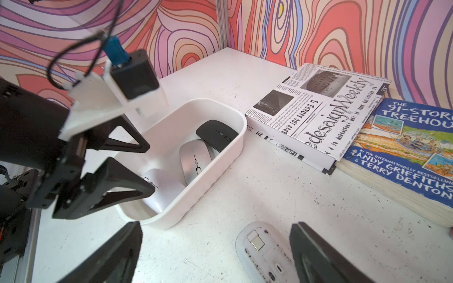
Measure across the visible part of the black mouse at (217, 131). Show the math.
Physical size ≈ 5.7 cm
Edges: (208, 144), (224, 123)
Apparent size = sqrt((224 - 208)^2 + (144 - 123)^2) = 26 px
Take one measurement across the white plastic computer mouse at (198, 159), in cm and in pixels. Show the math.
Physical size ≈ 5.7 cm
Edges: (181, 164), (210, 157)
Apparent size = sqrt((210 - 181)^2 + (164 - 157)^2) = 30 px
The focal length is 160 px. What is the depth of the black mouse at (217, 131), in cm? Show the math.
Distance from the camera = focal length * physical size / apparent size = 160 * 5.7 / 26 = 35.1 cm
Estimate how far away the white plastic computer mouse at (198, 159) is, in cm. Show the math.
Distance from the camera = focal length * physical size / apparent size = 160 * 5.7 / 30 = 30.4 cm
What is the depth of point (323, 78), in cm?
37.6
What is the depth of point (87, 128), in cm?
14.1
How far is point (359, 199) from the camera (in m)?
0.235
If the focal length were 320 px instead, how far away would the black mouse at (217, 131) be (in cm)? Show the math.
Distance from the camera = focal length * physical size / apparent size = 320 * 5.7 / 26 = 70.2 cm
